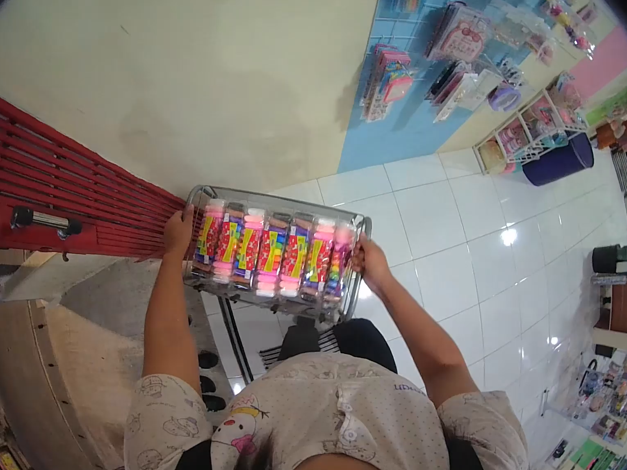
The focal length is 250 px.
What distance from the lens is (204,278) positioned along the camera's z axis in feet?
1.96

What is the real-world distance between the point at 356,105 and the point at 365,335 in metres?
0.75

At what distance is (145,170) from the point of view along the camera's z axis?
2.288 ft

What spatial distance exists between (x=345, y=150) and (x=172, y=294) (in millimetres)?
939

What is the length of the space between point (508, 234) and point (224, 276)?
178.0 cm

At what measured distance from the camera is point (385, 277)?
0.48m

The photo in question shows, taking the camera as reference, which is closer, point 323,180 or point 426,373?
point 426,373

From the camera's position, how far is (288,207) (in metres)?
0.62

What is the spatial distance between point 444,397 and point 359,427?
8.49 inches

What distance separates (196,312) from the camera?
1.29 meters

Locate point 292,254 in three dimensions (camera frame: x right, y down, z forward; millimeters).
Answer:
(-51, 47, 602)

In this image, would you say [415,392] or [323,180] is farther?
[323,180]

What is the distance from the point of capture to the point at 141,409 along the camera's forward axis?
16.3cm

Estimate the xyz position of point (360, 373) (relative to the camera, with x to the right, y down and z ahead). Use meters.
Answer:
(0.061, 0.175, 0.281)

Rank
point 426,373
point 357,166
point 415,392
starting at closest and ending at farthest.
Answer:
point 415,392, point 426,373, point 357,166

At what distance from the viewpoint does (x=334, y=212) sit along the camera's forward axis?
61.2cm

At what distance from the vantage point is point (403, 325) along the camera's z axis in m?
0.42

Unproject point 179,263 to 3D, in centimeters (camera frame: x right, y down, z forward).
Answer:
(-26.7, 5.5, 44.9)

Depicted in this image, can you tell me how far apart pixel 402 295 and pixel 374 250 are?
0.12 meters

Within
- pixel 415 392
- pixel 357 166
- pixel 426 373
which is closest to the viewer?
pixel 415 392

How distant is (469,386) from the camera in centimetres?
28.8

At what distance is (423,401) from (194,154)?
88.9cm
